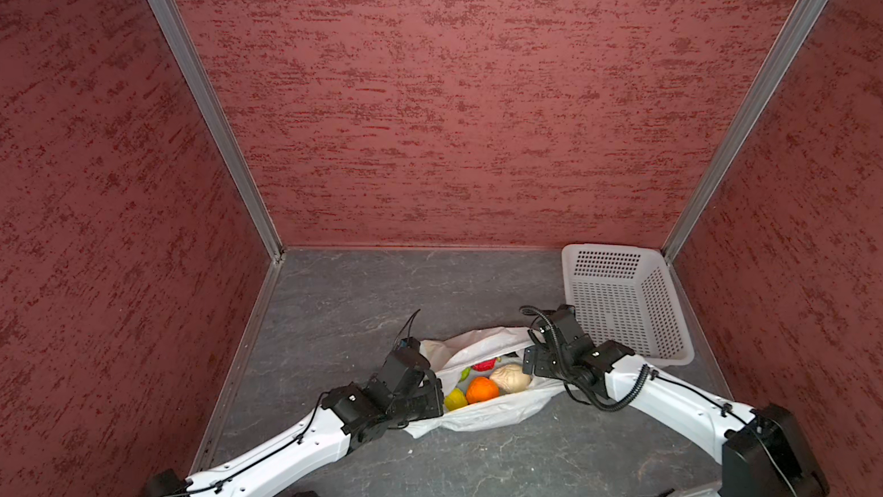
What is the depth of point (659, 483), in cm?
82.8
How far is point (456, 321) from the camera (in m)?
1.09
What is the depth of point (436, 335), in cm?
104.7
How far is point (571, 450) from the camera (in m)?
0.87
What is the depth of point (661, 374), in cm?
56.3
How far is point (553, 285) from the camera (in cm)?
115.8
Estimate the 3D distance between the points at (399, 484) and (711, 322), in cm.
89.4
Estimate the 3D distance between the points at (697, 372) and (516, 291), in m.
0.48
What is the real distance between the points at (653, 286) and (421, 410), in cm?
72.7
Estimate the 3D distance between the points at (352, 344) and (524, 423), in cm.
45.6
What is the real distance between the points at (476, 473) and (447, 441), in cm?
8.8
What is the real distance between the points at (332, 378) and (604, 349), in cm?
63.1
